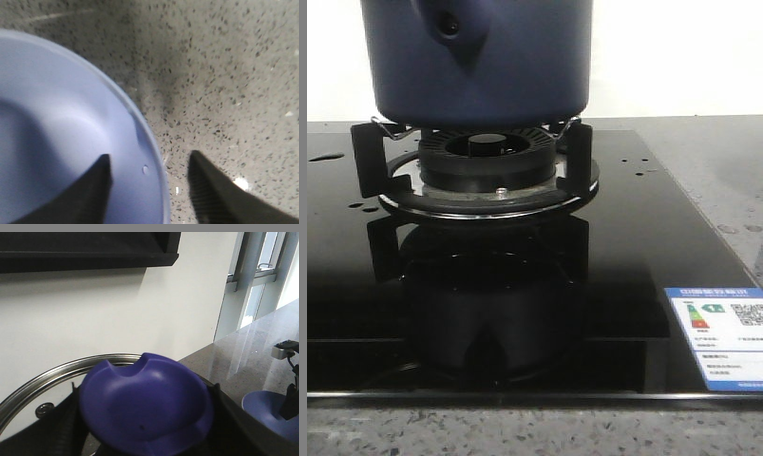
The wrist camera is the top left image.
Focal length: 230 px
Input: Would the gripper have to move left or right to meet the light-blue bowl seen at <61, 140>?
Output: Left for the light-blue bowl seen at <61, 140>.
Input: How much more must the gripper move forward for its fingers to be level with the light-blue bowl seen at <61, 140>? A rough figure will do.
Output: The light-blue bowl seen at <61, 140>: 5 cm.
